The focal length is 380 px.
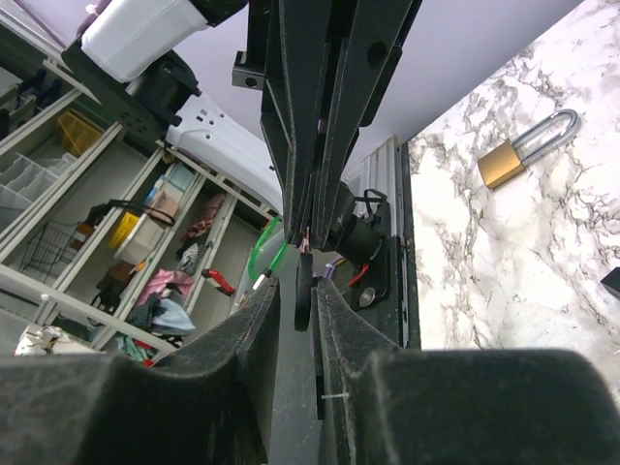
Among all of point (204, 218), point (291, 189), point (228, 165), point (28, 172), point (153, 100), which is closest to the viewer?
point (291, 189)

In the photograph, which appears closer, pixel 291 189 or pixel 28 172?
pixel 291 189

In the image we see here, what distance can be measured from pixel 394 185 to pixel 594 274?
1.238 ft

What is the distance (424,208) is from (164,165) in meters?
2.476

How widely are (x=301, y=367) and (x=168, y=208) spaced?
2090mm

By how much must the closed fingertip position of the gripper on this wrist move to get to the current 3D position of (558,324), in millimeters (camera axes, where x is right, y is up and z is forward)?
(210, -54, 163)

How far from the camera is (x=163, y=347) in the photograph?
1.972 meters

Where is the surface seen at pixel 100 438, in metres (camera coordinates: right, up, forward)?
(-0.021, -0.021, 0.038)

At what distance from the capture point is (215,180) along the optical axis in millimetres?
2727

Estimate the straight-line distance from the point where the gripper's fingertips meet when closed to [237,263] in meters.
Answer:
2.747

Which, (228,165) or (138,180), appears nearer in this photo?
(228,165)

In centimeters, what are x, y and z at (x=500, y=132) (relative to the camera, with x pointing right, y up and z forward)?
(25.3, 13.9, 50.9)

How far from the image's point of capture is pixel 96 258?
2148 mm

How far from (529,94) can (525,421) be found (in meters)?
0.581

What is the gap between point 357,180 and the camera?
31.30 inches

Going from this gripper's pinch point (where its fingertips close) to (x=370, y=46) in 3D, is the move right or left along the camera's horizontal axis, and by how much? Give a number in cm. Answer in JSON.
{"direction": "right", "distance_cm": 2.7}

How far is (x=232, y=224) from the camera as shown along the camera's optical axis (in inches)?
116.76

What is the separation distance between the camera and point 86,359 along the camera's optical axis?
0.117 ft

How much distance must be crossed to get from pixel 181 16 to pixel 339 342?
291 millimetres

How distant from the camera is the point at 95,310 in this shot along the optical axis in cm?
190.8

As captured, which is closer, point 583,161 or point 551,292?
point 551,292

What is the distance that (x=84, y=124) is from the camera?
2.403 m

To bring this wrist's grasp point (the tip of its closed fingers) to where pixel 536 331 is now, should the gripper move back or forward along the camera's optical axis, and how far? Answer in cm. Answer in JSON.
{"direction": "forward", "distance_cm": 17.4}

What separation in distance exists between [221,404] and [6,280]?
2.240 metres

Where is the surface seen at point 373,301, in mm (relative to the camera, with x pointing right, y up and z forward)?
(83, -91, 521)

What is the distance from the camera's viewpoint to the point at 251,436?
9.8cm

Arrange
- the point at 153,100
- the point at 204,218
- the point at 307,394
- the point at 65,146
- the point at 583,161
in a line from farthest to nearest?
the point at 204,218 → the point at 65,146 → the point at 307,394 → the point at 153,100 → the point at 583,161
